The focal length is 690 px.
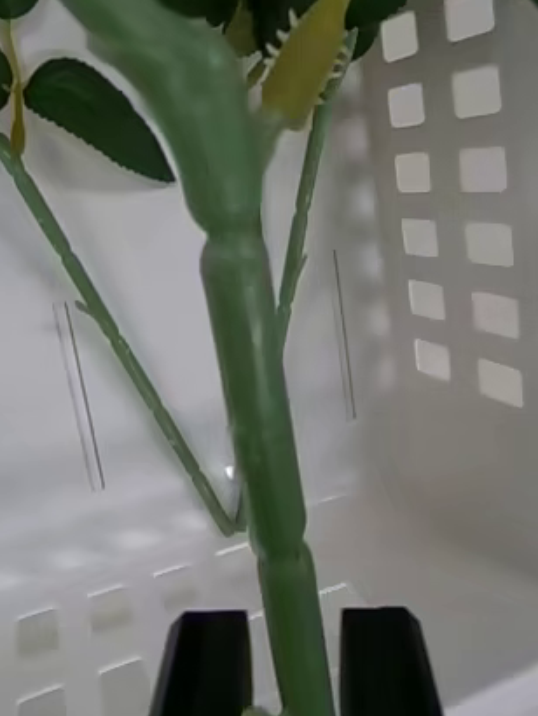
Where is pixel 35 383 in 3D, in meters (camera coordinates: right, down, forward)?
(-0.083, 0.009, 0.249)

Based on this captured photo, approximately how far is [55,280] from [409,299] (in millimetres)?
137

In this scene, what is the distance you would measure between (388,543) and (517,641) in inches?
2.51

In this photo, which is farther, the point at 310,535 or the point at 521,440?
the point at 310,535

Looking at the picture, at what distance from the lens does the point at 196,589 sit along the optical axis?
0.264 meters

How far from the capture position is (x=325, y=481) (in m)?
0.299

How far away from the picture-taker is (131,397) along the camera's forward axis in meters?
0.262

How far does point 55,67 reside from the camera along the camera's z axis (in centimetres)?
21.9

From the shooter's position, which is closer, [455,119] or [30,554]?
[455,119]

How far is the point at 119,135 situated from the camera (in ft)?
0.750

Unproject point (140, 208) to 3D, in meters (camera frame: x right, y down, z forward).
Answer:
(-0.047, -0.054, 0.246)

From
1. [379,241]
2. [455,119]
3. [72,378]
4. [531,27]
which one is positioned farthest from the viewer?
[379,241]

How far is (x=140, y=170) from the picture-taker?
236 millimetres

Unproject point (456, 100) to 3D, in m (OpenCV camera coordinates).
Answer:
(0.063, -0.087, 0.223)

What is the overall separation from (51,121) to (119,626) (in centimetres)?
17.6

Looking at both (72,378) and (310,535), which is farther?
(310,535)

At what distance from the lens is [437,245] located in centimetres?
25.4

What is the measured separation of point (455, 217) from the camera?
240 mm

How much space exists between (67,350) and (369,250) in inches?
4.95

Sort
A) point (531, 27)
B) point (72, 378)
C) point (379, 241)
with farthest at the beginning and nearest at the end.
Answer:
point (379, 241) > point (72, 378) > point (531, 27)

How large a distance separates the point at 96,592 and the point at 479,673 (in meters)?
0.139

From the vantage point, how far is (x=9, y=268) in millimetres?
237

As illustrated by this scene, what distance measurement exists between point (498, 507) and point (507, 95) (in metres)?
0.148
